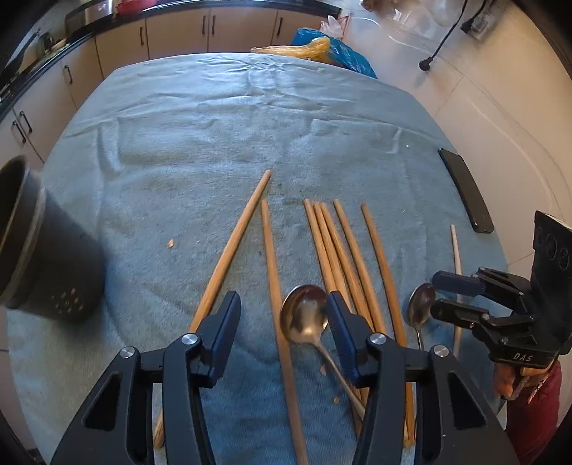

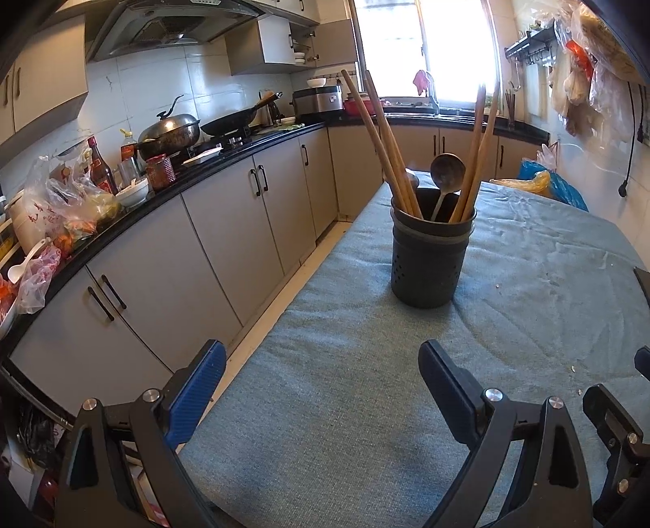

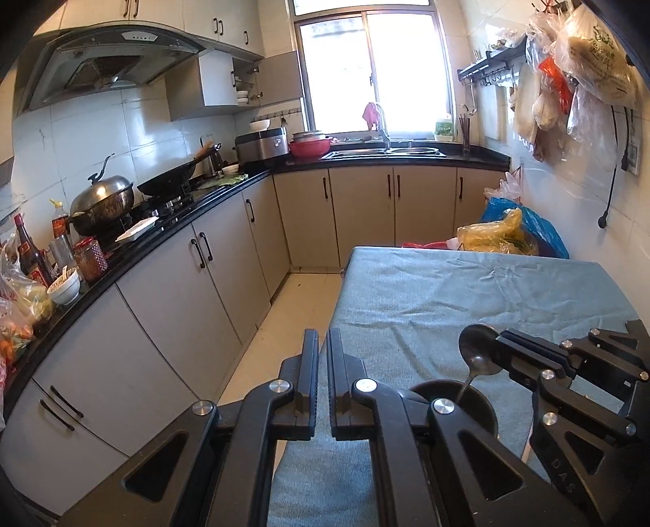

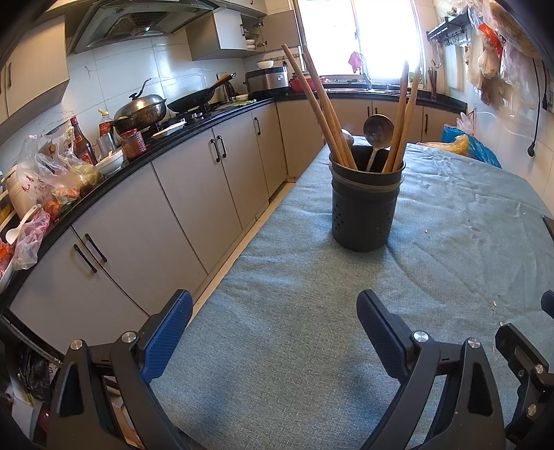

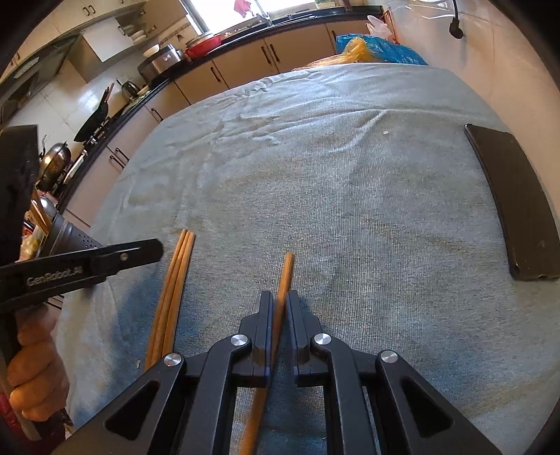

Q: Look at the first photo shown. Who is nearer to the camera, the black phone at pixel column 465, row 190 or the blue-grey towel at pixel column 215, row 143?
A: The blue-grey towel.
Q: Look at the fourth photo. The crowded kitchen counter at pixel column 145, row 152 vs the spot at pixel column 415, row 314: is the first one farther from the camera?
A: Yes.
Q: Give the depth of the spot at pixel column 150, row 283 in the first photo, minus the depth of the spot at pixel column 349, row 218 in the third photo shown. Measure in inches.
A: -54.1 inches.
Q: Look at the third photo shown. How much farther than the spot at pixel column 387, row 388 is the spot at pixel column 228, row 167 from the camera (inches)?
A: 53.0 inches.
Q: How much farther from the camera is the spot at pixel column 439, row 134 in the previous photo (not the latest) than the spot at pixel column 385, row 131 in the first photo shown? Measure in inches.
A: 29.7 inches.
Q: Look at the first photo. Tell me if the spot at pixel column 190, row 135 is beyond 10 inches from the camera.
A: No.
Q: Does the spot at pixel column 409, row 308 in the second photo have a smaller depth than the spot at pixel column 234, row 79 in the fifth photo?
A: Yes.
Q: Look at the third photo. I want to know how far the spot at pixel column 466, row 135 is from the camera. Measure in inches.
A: 54.4 inches.
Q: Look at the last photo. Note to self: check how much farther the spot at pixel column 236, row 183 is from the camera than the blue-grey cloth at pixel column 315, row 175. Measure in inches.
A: 1.2 inches.
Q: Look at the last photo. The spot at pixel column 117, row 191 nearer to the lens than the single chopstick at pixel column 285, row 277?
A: No.
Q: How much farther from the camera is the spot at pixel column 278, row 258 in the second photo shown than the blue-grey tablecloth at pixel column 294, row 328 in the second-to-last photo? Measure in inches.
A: 44.4 inches.
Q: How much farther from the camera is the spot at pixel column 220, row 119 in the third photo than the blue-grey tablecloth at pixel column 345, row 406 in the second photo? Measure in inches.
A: 56.6 inches.
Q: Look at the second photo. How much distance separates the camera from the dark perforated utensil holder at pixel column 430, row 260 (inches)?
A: 8.0 inches.
